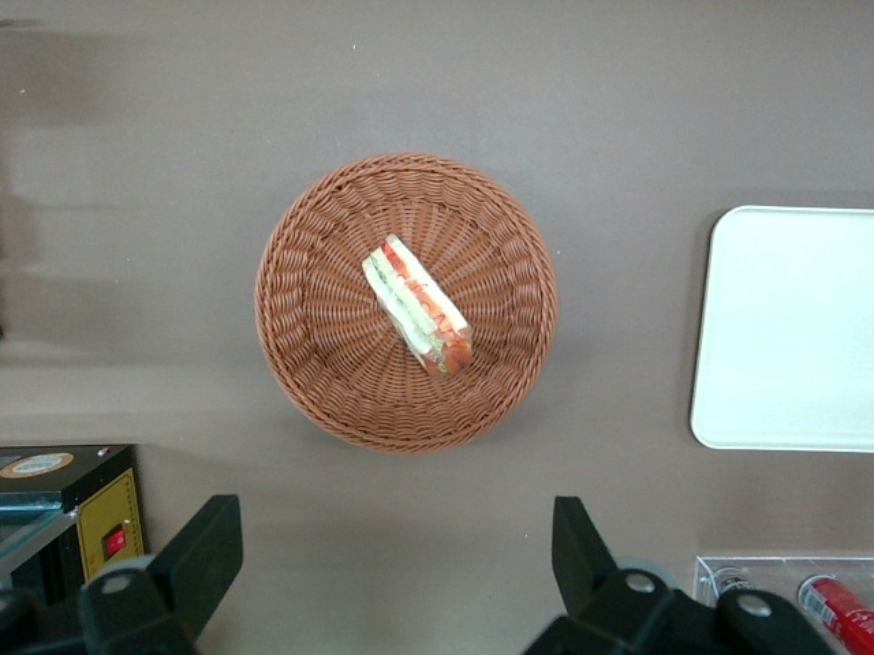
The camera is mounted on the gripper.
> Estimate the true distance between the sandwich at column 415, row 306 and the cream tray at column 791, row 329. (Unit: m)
0.410 meters
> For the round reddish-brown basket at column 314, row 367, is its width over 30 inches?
No
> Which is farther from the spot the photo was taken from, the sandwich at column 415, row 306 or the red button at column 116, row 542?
The red button
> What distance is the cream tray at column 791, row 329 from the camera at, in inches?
22.2 inches
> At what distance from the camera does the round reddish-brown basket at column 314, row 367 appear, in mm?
556 millimeters
